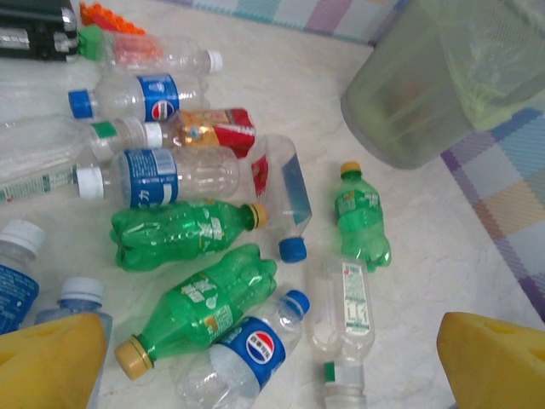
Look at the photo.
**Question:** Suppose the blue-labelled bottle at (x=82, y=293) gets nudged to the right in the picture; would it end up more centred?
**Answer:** yes

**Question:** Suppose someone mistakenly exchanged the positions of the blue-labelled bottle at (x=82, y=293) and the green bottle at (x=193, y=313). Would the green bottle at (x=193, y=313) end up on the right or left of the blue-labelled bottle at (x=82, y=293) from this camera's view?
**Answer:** left

